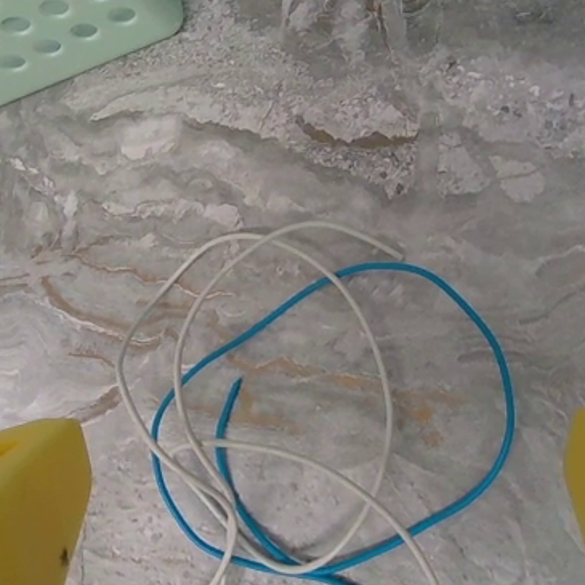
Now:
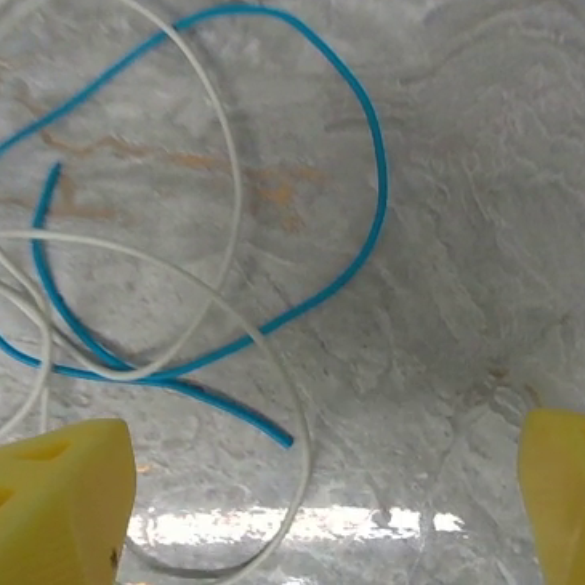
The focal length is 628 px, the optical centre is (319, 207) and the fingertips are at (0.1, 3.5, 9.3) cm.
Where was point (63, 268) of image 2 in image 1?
[239, 467]
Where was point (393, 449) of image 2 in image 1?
out of view
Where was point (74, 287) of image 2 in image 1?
[248, 485]
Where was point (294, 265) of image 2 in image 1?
[435, 475]
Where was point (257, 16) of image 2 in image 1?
[401, 267]
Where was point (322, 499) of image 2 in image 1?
out of view
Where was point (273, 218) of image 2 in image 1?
[416, 433]
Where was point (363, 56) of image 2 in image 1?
[487, 301]
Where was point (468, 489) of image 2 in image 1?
out of view
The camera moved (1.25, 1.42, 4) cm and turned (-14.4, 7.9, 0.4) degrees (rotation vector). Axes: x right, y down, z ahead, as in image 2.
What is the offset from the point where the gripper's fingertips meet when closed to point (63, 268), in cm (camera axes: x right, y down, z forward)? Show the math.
Match in image 1: (239, 467)
Lens distortion: small
With the camera's turn undone = (239, 467) rotated by (14.4, -7.9, -0.4) degrees = (158, 301)
Disparity in x = 158 - 63 = 95 px
Pixels from centre = 158 - 319 = -161 px
Depth = (focal length * move right - pixels from centre * move ahead) / disparity = (628 * 1.25 - (-161) * 4) / 95 = (785 - (-644)) / 95 = 1429 / 95 = 15.0 cm
Right of the camera = (x - centre x) * depth / focal length = (63 - 319) * 15.0 / 628 = -6.1 cm
Down from the camera = (y - centre y) * depth / focal length = (268 - 207) * 15.0 / 628 = 1.5 cm
Offset = (right, down, depth) - fingertips = (-6.1, 1.5, 15.0) - (0.1, 3.5, 9.3) = (-6.2, -2.0, 5.7) cm
Between the fingers? no
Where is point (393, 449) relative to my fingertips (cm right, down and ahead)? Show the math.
Match in image 1: out of view, so can't triangulate
Depth ~ 13.3 cm
Right of the camera = (x - centre x) * depth / focal length = (393 - 319) * 13.3 / 628 = 1.6 cm
Down from the camera = (y - centre y) * depth / focal length = (449 - 207) * 13.3 / 628 = 5.1 cm
Offset = (right, down, depth) - fingertips = (1.6, 5.1, 13.3) - (0.1, 3.5, 9.3) = (1.5, 1.6, 4.0) cm
Between the fingers? no
